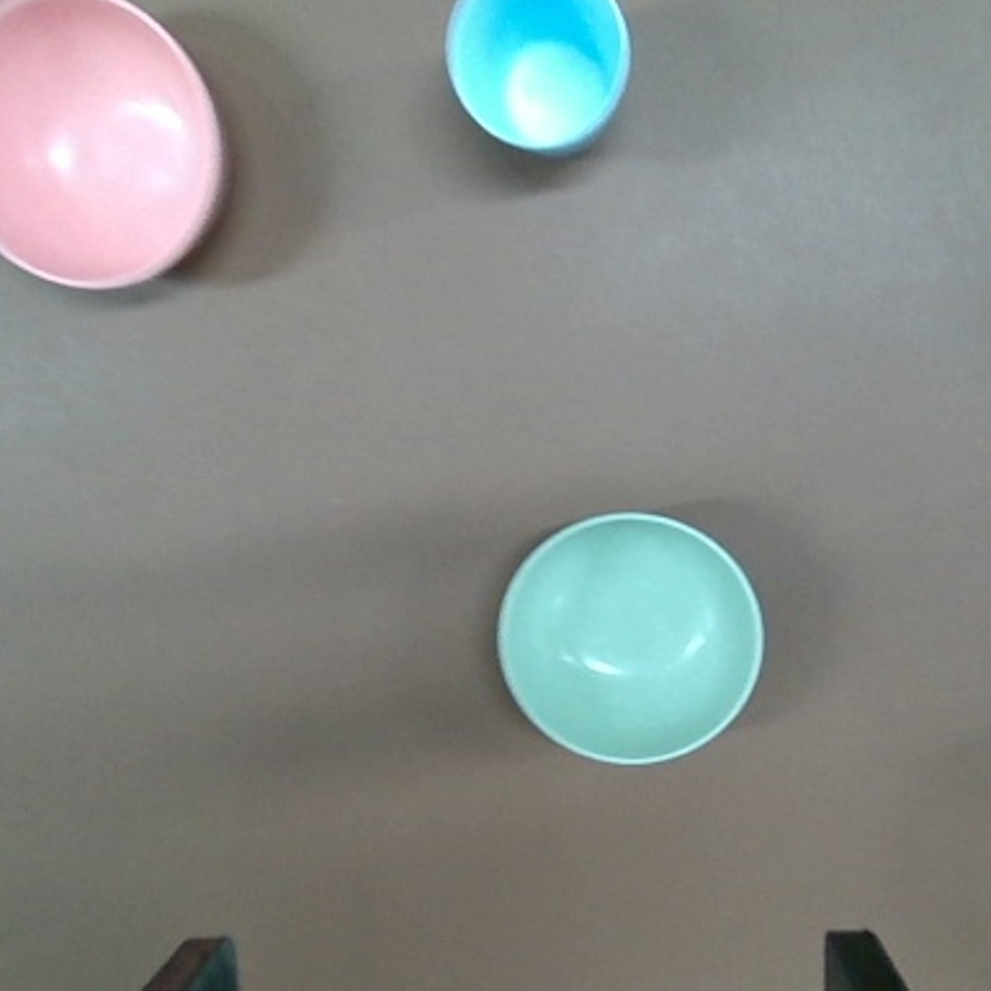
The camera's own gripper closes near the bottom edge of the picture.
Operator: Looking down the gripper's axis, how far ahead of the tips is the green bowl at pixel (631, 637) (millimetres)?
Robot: 399 mm.
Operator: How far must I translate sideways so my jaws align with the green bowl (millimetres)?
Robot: Right 32 mm.
